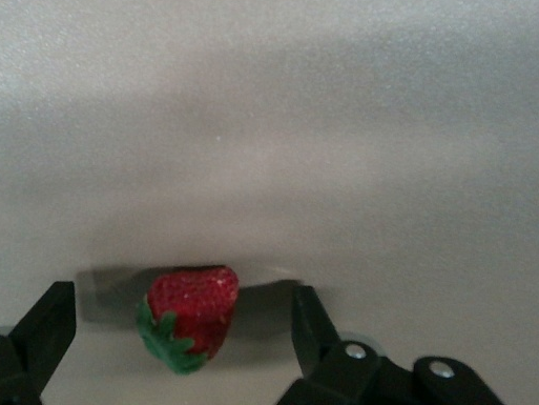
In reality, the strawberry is 0.029 m wide.
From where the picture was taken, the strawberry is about 0.130 m away.
